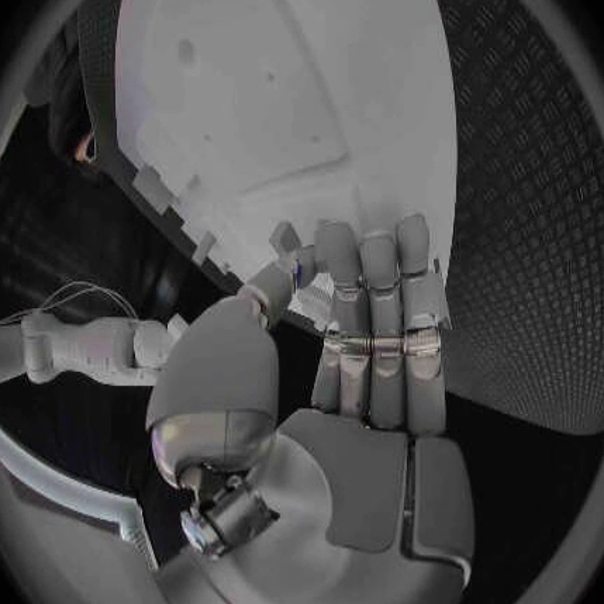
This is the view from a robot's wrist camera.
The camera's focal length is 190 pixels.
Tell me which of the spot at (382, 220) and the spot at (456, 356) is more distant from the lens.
spot at (456, 356)
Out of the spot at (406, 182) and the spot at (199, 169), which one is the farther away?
spot at (199, 169)
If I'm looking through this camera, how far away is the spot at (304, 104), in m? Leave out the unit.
0.066
